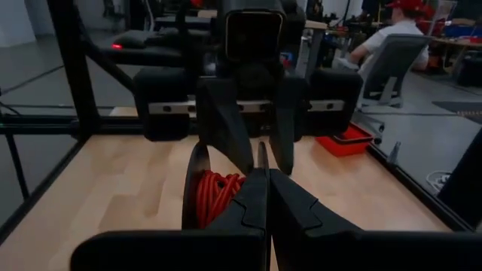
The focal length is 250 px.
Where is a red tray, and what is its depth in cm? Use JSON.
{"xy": [349, 144], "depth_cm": 61.2}
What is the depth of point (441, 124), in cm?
299.7
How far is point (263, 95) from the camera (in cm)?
20.8
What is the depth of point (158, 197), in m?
0.445
